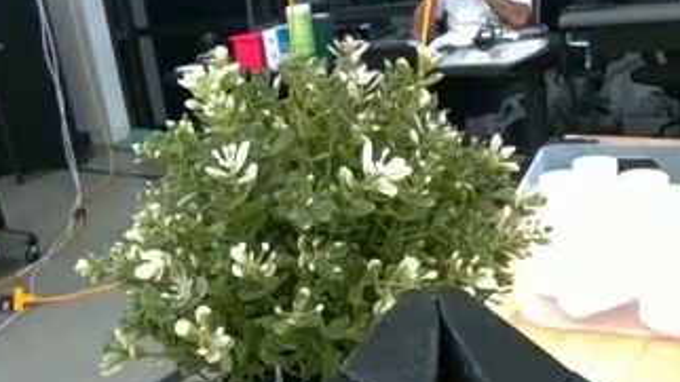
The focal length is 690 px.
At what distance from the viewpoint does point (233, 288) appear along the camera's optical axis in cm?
24.3

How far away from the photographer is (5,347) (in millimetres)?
2413

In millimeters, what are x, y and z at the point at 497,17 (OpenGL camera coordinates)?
(670, 735, -2917)

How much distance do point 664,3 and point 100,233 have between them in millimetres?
2879

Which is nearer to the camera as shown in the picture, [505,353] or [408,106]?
[505,353]

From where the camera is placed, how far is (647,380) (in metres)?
0.400

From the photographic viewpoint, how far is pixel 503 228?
27.5 centimetres

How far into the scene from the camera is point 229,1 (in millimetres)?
4292

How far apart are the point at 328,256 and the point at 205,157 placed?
58mm

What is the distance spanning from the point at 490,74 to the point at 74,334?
1689 mm

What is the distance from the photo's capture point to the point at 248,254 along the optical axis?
242 mm

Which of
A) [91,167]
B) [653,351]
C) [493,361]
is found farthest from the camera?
[91,167]

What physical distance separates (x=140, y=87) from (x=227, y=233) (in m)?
4.830

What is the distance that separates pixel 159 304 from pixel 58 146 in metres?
4.353

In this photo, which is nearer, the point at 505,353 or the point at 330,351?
the point at 505,353

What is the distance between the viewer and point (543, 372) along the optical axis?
0.075m

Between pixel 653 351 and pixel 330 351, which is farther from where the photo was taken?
pixel 653 351

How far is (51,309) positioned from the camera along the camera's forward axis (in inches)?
104.78

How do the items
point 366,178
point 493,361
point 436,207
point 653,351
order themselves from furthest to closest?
point 653,351 > point 436,207 > point 366,178 > point 493,361

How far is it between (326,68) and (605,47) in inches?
36.95

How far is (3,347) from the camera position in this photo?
2.415 metres

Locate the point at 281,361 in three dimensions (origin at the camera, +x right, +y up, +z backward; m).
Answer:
(-0.021, -0.062, -0.247)

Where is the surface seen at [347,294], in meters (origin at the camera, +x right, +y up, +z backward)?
(0.003, -0.038, -0.251)
